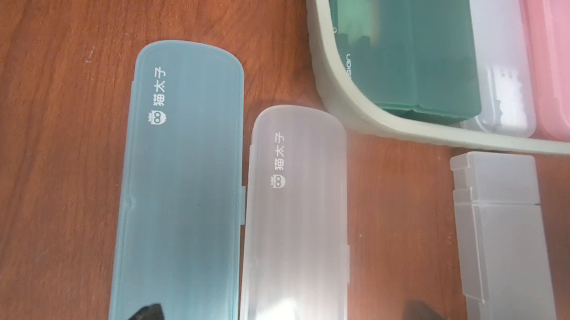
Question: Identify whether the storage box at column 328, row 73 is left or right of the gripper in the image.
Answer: The side of the gripper that the storage box at column 328, row 73 is on is the right.

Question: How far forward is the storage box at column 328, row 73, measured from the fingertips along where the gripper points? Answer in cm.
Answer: In the gripper's forward direction, the gap from the tips to the storage box at column 328, row 73 measures 10.9 cm.

